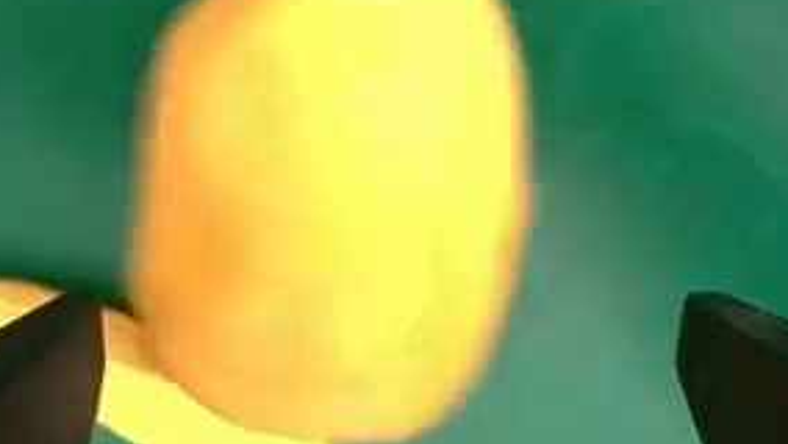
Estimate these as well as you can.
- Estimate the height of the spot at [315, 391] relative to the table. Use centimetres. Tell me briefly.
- It's 3.4 cm up.
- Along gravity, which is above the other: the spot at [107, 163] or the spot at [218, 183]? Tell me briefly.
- It's the spot at [218, 183].
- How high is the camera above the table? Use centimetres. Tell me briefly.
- The camera is at 13.0 cm.
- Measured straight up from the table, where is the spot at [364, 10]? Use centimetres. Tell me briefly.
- Its height is 2.9 cm.
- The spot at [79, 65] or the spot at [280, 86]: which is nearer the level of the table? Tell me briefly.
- It's the spot at [79, 65].
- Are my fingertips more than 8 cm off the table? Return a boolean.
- false
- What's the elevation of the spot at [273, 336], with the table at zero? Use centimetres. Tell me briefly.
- It's 3.3 cm up.
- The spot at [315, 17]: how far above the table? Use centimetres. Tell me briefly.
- Its height is 2.9 cm.
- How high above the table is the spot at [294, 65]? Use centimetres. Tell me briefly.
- Its height is 3.0 cm.
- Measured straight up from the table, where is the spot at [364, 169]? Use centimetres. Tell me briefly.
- It's 3.4 cm up.
